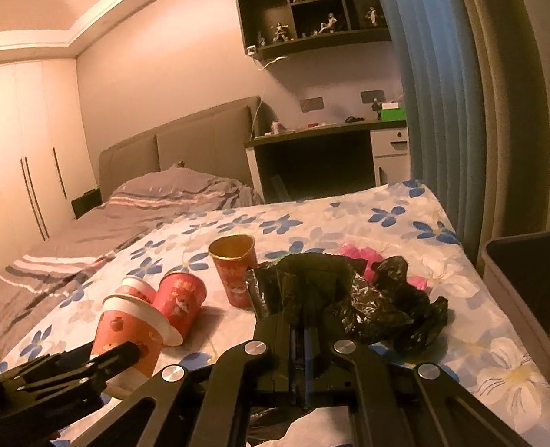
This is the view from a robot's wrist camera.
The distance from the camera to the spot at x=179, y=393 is 6 cm.
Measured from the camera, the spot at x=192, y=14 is 174 cm away.
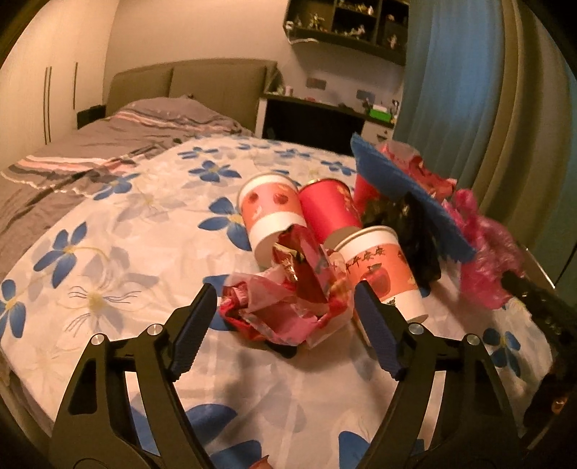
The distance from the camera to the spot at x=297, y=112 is 150 cm.
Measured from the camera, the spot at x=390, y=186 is 22 cm away.
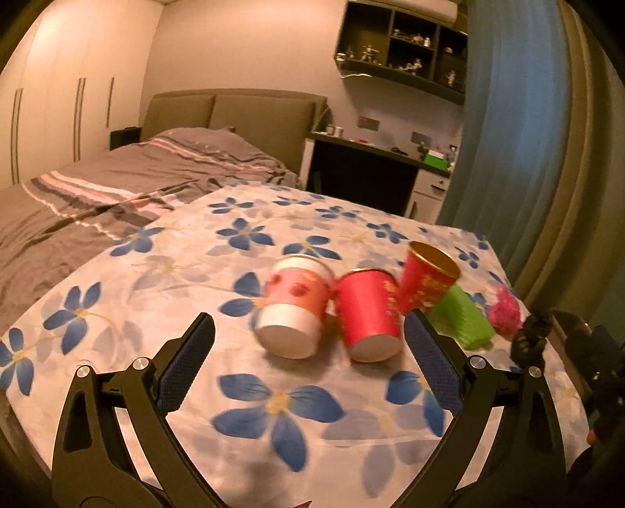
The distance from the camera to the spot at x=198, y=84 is 172 cm.
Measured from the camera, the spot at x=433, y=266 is 24 cm away.
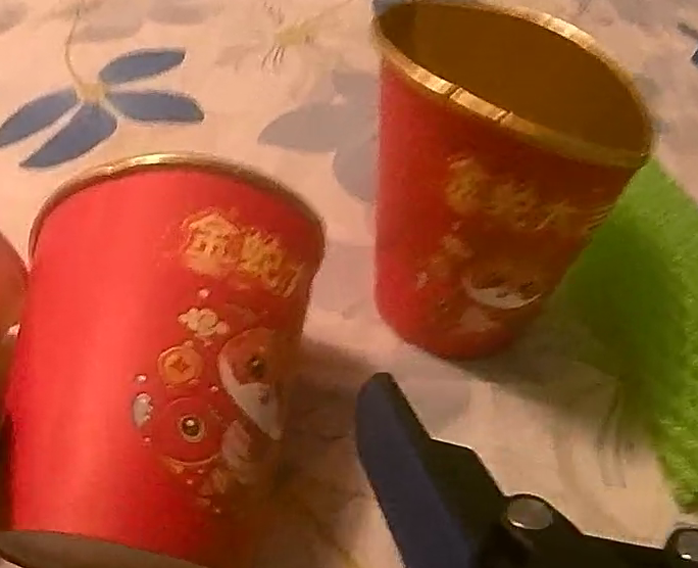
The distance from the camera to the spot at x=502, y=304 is 16 cm.
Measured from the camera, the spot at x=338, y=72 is 30 cm away.
